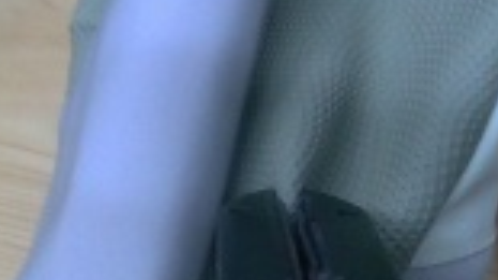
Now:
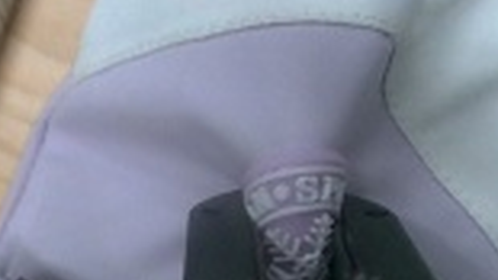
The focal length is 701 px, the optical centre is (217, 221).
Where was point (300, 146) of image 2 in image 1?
moved
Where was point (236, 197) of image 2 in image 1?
moved
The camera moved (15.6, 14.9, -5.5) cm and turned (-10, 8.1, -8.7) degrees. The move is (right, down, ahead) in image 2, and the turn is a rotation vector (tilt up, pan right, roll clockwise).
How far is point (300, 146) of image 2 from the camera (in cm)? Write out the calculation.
In image 1: it moved, so can't triangulate
Estimated depth ≈ 9.1 cm
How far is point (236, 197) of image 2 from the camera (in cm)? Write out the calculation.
In image 1: it moved, so can't triangulate
Estimated depth ≈ 9.6 cm
